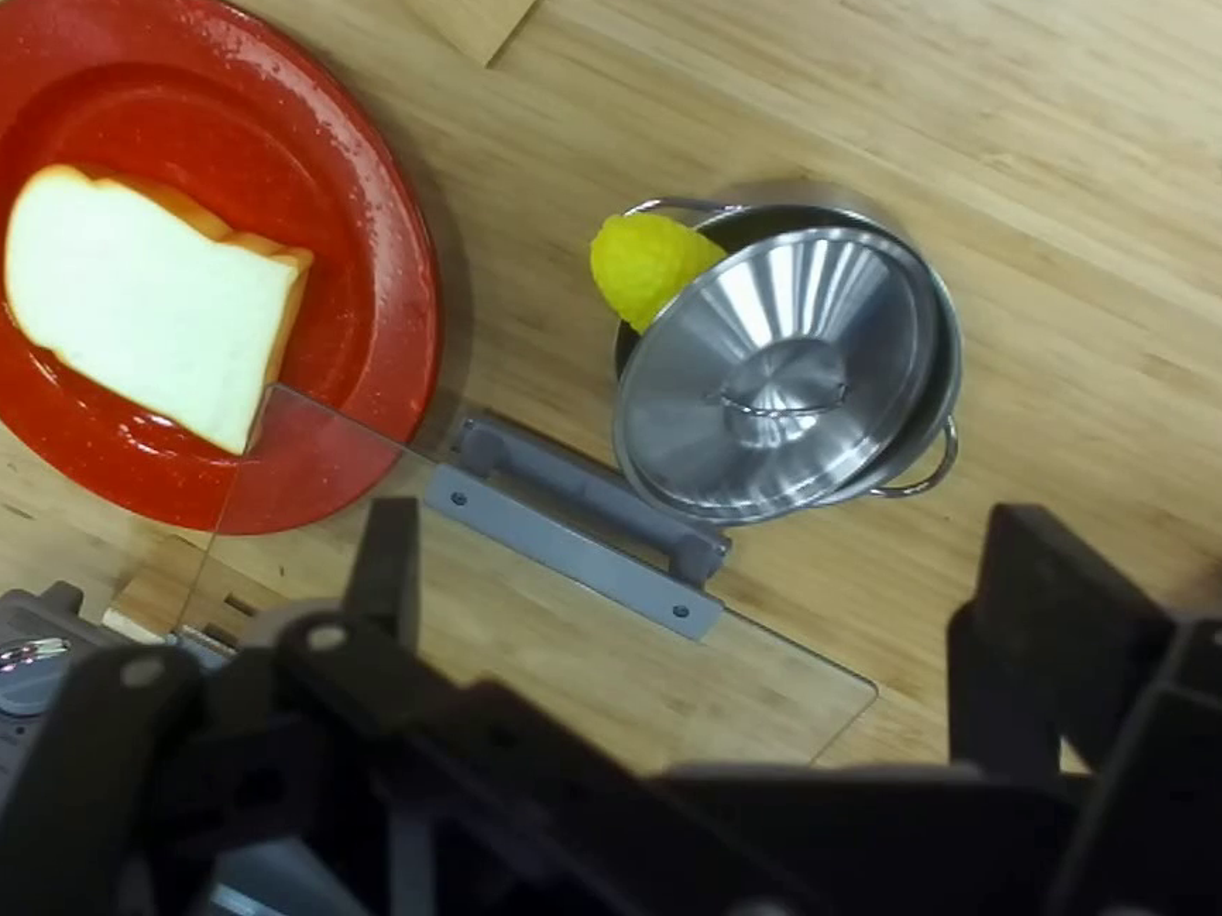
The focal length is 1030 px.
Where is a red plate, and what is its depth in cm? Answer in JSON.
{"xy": [110, 74], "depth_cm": 44.0}
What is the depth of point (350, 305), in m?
0.46
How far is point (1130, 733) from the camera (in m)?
0.09
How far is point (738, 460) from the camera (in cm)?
37.4
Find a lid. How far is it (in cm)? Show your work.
Location: (775, 377)
Opposite edges: (636, 488), (920, 261)
Apparent span = sqrt((920 - 636)^2 + (488 - 261)^2) = 364 px
Real span: about 12.4 cm
Depth = focal length * real span / apparent span = 1030 * 12.4 / 364 = 35.1 cm
